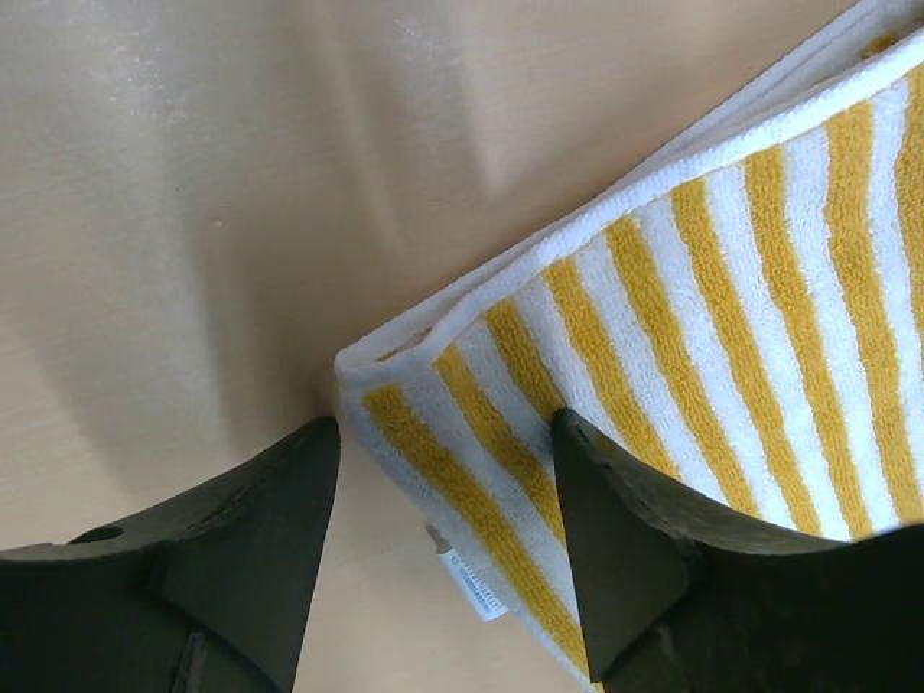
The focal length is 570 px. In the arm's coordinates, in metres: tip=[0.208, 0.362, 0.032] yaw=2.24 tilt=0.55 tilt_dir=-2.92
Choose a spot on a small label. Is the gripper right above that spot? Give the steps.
Small label: pixel (474, 585)
Spot straight below the gripper: (443, 421)
Gap right in the image ≈ 0.010 m
Gap up in the image ≈ -0.069 m
Image right, in the arm's axes = (cos(yaw), sin(yaw)) = (cos(2.24), sin(2.24)) = (-0.620, 0.784)
Image up, in the arm's axes = (-sin(yaw), cos(yaw)) = (-0.784, -0.620)
Move = gap right × image right + gap up × image up = 0.010 × (-0.620, 0.784) + (-0.069) × (-0.784, -0.620) = (0.048, 0.051) m
Goal = tip + move = (0.208, 0.362) + (0.048, 0.051) = (0.256, 0.413) m
Length of the move = √(0.048² + 0.051²) = 0.070 m
Lined up (within 0.02 m)? 0.070 ≥ 0.02, so no
